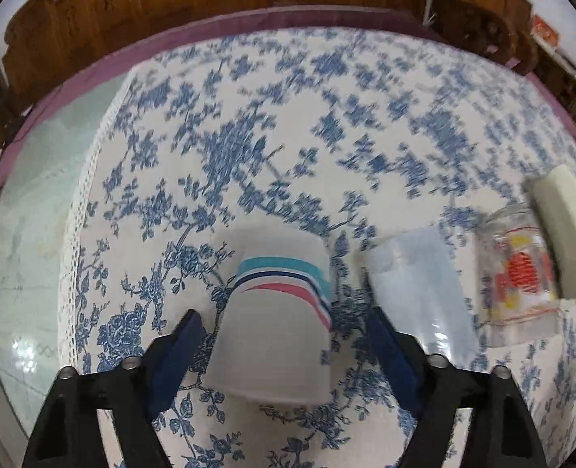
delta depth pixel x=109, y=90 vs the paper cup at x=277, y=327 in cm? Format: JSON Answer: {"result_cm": 19.8}
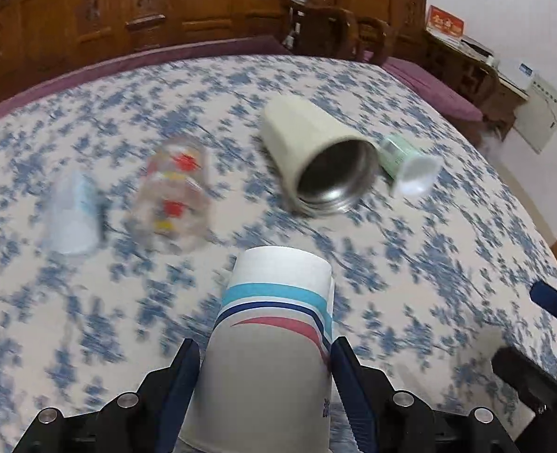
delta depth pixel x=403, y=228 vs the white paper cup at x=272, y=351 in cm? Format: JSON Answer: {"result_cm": 20.1}
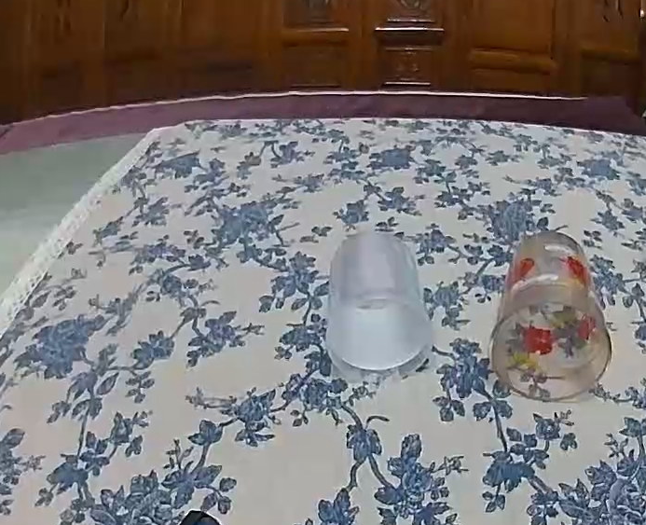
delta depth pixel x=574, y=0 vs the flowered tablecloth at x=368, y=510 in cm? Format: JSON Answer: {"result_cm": 95.5}
